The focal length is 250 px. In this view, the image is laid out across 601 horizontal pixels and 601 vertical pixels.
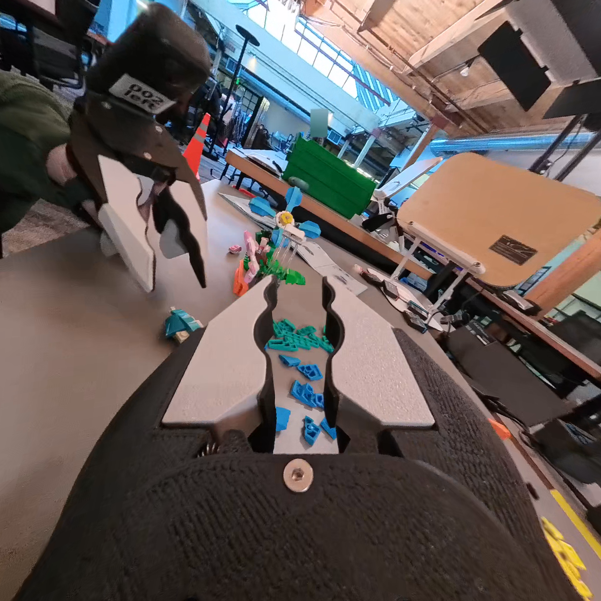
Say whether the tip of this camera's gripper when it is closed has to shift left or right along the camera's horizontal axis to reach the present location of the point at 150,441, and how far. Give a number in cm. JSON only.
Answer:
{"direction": "left", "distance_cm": 3.5}

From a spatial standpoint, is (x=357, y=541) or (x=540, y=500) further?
(x=540, y=500)

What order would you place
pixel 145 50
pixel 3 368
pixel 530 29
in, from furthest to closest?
pixel 530 29 > pixel 145 50 > pixel 3 368

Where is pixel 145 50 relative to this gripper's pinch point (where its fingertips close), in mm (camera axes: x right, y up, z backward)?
(-101, 151, -12)

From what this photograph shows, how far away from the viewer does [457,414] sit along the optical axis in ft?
0.213

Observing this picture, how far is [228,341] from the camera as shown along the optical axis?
8.9 centimetres

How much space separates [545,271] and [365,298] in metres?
3.026

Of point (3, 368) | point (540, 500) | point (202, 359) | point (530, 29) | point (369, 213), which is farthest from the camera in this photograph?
point (369, 213)

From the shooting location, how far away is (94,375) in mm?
149

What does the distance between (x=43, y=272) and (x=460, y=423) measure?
0.875 ft

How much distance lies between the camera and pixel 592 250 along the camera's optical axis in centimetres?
213.9

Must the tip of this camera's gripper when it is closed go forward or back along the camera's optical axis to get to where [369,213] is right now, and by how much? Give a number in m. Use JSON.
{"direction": "forward", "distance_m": 0.809}

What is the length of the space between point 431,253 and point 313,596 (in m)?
2.911

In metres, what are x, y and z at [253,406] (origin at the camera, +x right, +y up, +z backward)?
(-0.013, -0.029, -0.069)

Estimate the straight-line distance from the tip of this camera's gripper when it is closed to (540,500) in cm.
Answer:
37.2

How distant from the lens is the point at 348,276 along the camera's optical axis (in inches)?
22.93

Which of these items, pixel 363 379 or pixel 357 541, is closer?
pixel 357 541

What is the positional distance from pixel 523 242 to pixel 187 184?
62.3 centimetres

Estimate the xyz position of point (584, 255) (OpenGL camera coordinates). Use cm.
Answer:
(244.9, 39.0, -217.4)

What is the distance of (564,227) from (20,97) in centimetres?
78.2

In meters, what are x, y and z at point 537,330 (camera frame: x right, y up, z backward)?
(1.395, -0.178, -1.484)

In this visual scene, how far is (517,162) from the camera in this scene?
4560mm

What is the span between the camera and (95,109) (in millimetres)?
189

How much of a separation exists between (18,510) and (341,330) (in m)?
0.144

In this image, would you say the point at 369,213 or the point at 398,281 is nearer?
the point at 398,281

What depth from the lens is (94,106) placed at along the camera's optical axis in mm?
188

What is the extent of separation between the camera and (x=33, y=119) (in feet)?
0.678
